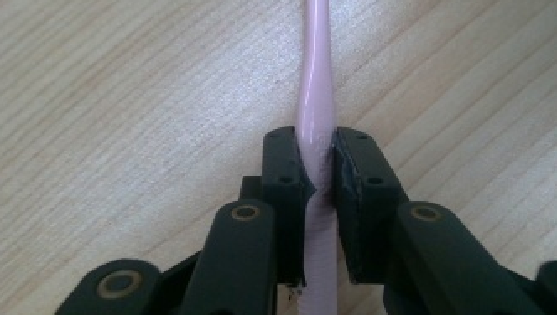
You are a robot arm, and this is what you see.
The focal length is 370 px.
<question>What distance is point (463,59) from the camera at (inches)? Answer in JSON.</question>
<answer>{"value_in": 4.3}</answer>
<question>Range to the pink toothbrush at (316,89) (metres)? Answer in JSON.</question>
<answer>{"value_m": 0.101}</answer>
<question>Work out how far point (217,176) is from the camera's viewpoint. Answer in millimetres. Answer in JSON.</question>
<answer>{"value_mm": 113}</answer>
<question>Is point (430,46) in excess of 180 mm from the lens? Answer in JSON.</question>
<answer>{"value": false}</answer>
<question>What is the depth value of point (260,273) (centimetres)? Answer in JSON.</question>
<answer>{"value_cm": 5.9}</answer>
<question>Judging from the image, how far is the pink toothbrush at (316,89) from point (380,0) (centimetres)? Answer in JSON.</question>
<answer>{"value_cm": 3.7}</answer>
